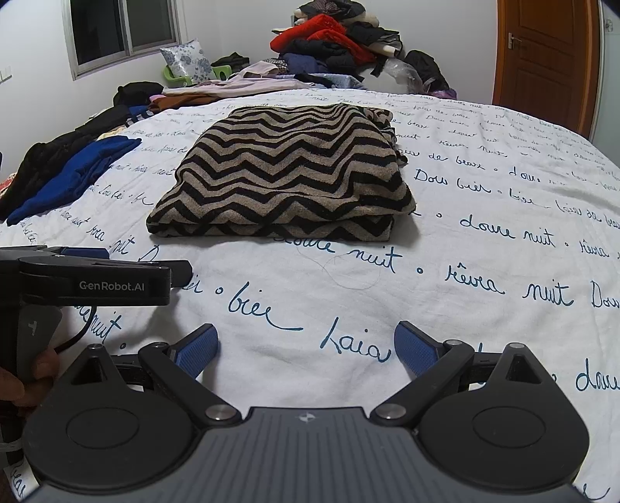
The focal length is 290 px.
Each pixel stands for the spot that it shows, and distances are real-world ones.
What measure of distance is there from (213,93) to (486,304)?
88.4cm

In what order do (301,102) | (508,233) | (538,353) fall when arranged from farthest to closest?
(301,102) → (508,233) → (538,353)

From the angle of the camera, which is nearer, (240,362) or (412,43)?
(240,362)

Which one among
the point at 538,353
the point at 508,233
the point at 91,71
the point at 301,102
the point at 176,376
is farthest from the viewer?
the point at 91,71

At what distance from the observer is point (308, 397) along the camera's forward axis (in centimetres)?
12.7

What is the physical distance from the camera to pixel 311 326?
158mm

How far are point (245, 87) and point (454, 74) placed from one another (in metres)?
1.944

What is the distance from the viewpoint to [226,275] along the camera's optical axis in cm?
19.5

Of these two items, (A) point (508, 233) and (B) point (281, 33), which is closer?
(A) point (508, 233)

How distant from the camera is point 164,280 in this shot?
145 millimetres

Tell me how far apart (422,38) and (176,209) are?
246.7cm

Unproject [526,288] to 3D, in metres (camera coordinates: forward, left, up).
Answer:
(0.158, -0.152, -0.021)

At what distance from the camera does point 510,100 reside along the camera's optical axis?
1.621m

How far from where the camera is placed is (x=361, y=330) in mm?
153

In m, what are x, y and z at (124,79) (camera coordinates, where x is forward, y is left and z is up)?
(1.686, 1.494, 1.473)

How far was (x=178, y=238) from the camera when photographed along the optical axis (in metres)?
0.233

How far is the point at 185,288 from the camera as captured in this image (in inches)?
7.47

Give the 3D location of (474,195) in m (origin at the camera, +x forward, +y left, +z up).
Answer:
(0.244, -0.163, 0.062)

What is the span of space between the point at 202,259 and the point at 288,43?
2069mm

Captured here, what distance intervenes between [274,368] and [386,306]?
0.240 feet

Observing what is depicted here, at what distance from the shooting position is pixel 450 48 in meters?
1.630

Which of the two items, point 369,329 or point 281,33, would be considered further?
point 281,33

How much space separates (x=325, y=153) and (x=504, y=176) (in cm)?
21.9
